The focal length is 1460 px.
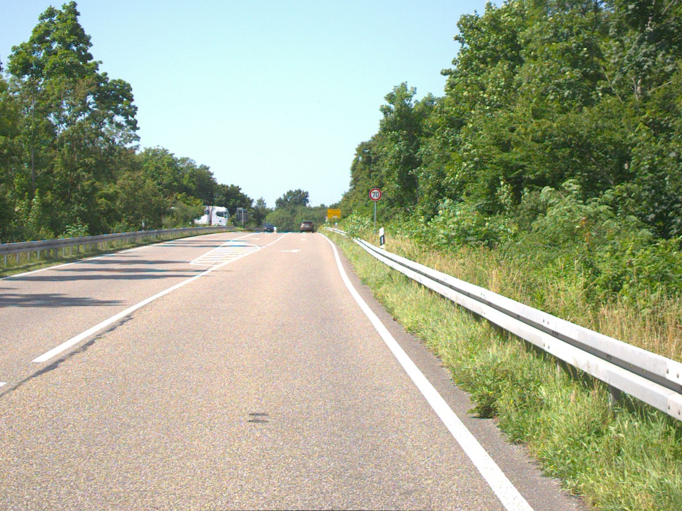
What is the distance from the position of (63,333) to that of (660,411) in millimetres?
10516

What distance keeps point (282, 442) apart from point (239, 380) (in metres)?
3.68

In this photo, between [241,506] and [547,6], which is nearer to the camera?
[241,506]

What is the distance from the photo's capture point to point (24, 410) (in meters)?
11.5

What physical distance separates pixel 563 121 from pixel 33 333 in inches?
1033

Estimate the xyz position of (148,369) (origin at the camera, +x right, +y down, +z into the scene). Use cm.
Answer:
(-192, 114, 1462)

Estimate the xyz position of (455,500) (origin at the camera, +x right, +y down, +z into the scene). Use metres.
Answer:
(0.63, 1.35, 8.07)

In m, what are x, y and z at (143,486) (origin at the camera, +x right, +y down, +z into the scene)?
(-1.14, 1.32, 8.41)

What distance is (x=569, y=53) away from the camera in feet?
173

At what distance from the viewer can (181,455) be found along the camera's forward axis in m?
9.62

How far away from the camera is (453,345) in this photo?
15910 mm

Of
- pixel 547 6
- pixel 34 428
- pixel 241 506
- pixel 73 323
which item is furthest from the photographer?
pixel 547 6

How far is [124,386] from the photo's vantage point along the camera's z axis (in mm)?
13221

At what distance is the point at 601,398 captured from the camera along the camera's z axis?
9.45 meters

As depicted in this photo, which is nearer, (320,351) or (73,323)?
(320,351)

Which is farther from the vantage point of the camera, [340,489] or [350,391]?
[350,391]

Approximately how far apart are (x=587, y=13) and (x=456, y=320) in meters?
35.1

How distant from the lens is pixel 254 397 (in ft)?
41.3

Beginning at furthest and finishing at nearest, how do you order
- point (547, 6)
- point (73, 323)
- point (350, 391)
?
point (547, 6), point (73, 323), point (350, 391)

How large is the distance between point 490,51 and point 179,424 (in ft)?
186

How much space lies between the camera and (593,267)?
25.0m

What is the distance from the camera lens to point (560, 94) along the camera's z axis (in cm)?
5015

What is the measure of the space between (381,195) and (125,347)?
5088 cm
